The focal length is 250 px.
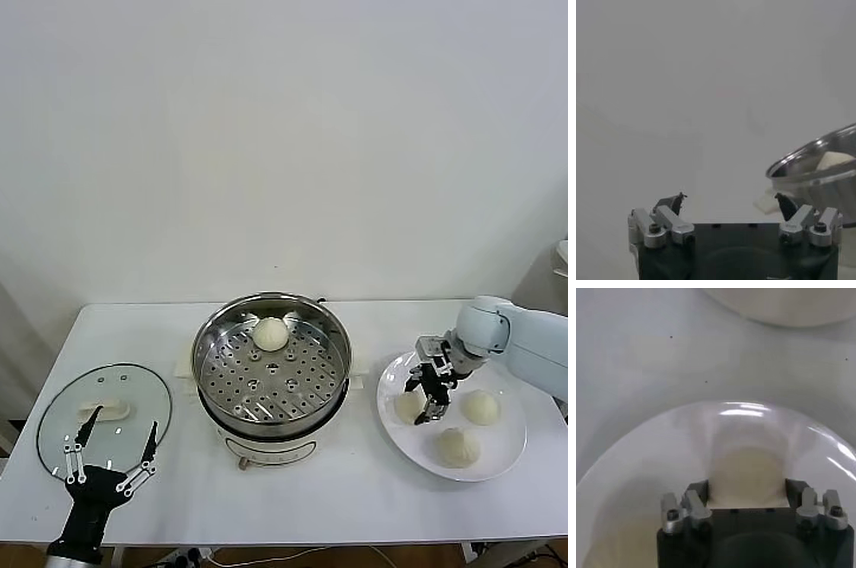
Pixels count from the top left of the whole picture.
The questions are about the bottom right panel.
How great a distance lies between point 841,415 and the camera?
0.838 ft

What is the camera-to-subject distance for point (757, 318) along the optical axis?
268mm

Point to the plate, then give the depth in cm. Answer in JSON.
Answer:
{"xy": [632, 493], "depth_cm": 23.8}

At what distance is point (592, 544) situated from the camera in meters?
0.229

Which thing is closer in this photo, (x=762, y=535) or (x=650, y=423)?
(x=762, y=535)

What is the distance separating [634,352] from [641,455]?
0.110 m

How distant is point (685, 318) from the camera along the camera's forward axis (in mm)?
274

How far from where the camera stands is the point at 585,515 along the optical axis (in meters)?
0.229

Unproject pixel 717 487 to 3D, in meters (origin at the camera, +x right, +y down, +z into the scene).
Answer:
(0.002, 0.059, 0.246)

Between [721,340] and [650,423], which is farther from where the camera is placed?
[721,340]

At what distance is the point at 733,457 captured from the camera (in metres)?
0.235

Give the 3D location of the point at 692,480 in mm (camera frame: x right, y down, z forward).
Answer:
(-22, 50, 242)

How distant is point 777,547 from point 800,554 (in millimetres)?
12

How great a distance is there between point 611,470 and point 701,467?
79mm

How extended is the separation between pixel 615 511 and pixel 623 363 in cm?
14.6

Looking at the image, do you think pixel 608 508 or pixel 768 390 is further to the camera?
pixel 768 390

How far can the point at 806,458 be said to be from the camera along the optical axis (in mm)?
239

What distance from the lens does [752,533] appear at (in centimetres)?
13.4
